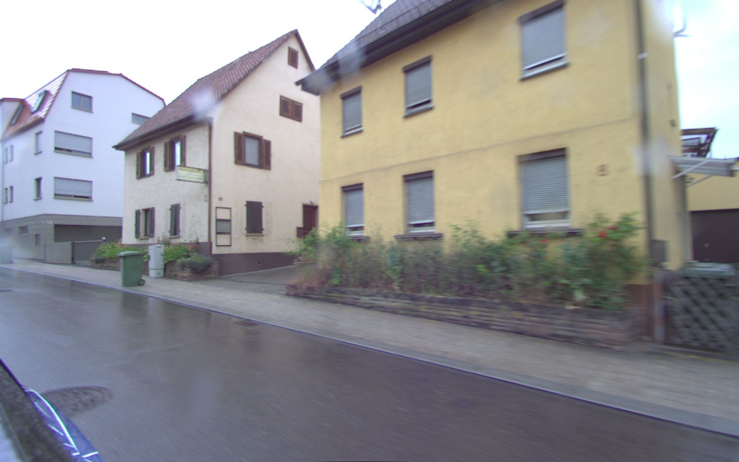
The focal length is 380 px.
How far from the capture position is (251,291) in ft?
35.2

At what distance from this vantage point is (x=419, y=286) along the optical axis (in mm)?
7457

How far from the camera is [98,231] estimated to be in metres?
27.4

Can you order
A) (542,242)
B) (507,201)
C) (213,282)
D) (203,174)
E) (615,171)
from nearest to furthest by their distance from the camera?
(615,171) → (542,242) → (507,201) → (213,282) → (203,174)

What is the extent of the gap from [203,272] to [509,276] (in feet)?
34.9

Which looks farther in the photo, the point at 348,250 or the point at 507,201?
the point at 348,250

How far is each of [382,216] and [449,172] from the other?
6.49ft

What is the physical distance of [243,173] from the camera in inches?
591

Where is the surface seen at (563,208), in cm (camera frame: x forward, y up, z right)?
(628, 34, 326)

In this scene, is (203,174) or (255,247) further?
(255,247)

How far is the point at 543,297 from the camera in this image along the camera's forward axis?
19.1 ft

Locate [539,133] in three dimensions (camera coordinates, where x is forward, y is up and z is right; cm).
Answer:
(656, 160, 301)

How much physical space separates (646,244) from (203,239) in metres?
13.2

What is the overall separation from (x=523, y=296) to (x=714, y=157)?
5349mm

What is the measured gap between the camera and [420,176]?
8.21 metres

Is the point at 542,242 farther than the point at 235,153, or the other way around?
the point at 235,153

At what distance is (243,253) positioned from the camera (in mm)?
14873

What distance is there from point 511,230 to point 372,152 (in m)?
3.95

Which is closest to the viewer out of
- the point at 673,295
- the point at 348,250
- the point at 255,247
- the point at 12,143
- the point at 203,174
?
the point at 673,295

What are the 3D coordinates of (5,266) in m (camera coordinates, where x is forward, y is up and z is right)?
(22.03, -2.05, -20.57)

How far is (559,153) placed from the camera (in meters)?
6.32

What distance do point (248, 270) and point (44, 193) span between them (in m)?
17.7

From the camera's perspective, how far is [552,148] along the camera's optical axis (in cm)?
633
